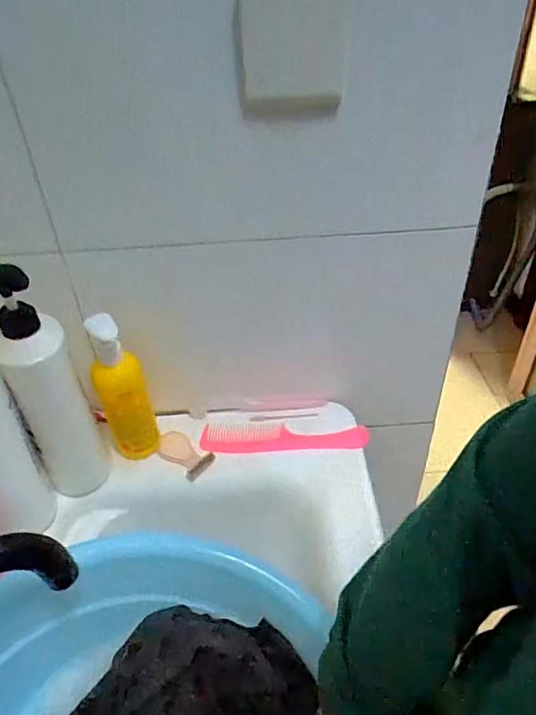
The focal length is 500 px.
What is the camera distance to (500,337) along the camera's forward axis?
2.302 feet

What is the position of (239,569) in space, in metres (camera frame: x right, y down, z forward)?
(-0.026, 0.192, 0.456)

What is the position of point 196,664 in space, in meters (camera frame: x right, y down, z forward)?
(-0.056, 0.240, 0.394)

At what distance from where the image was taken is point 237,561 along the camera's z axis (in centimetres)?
45.7

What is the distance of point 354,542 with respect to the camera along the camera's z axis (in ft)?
1.753

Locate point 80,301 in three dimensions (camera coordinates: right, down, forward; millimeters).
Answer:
(-225, -68, 605)

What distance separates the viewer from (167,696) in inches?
15.24

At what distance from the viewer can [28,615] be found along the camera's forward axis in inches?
16.02

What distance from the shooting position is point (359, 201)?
0.493 m

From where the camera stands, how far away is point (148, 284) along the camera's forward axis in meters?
0.613

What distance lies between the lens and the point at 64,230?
543 mm

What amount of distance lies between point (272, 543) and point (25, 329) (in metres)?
0.339

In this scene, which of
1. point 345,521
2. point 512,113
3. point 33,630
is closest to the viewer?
point 33,630

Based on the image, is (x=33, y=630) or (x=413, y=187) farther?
(x=413, y=187)

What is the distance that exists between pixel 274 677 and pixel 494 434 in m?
0.256

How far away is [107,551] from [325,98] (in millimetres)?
437

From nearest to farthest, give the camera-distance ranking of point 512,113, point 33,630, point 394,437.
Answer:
point 33,630
point 512,113
point 394,437

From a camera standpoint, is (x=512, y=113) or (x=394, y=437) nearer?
(x=512, y=113)

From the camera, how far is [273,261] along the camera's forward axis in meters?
0.592

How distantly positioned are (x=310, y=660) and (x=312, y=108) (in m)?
0.487

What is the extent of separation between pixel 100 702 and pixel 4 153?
490 mm

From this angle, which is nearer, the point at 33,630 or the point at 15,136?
the point at 33,630

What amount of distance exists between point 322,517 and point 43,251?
0.429 metres
